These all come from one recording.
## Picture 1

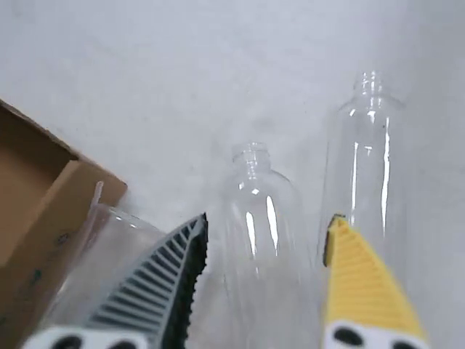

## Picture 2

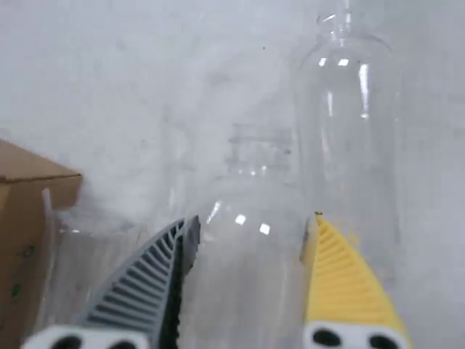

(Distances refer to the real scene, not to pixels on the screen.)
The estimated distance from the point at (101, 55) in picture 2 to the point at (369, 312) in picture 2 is 18.2 cm.
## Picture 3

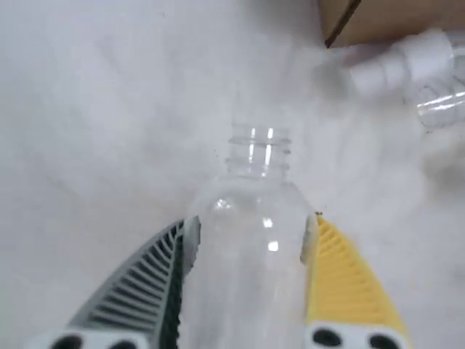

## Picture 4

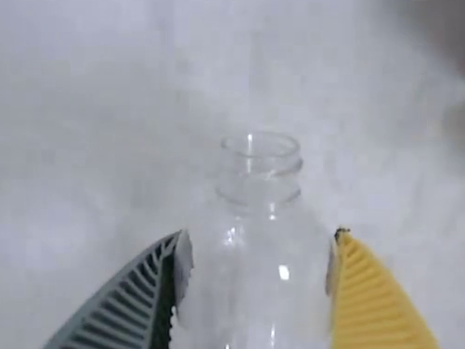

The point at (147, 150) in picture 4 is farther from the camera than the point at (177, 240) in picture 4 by 2.3 cm.
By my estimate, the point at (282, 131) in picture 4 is 14.6 cm from the camera.
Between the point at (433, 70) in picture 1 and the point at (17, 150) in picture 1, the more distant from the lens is the point at (17, 150) in picture 1.
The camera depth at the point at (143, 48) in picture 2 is 18.2 cm.
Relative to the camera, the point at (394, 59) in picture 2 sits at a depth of 16.2 cm.
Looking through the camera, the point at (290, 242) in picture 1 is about 19.1 cm away.
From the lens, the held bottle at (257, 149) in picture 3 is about 15.8 cm away.
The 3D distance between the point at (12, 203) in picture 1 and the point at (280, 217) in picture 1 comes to 19.7 cm.
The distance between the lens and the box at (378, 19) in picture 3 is 12.7 cm.
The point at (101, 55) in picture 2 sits 18.6 cm from the camera.
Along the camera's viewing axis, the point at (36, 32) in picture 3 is 16.7 cm out.
